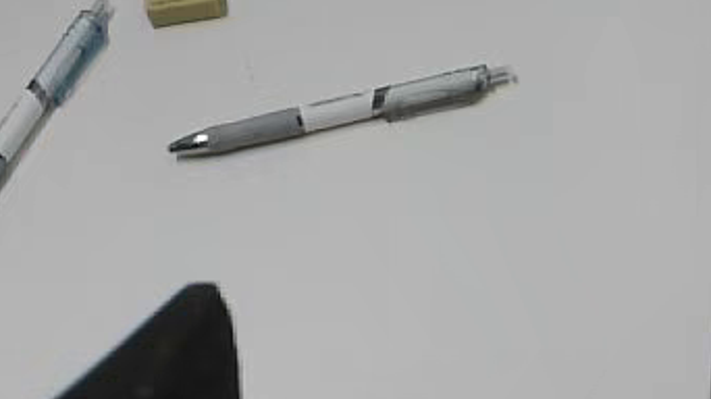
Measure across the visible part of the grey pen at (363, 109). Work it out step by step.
Actual size ≈ 14.6 cm
Edges: (174, 152), (514, 75)
Size in pixels = √((514 - 174)² + (152 - 75)²) = 349 px
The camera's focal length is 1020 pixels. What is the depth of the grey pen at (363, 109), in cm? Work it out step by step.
Depth = focal length · actual size / size in pixels = 1020 · 14.6 / 349 = 42.7 cm
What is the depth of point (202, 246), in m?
0.39
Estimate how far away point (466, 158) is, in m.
0.42
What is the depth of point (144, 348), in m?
0.10
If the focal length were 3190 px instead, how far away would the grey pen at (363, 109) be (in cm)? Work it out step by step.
Depth = focal length · actual size / size in pixels = 3190 · 14.6 / 349 = 133.4 cm
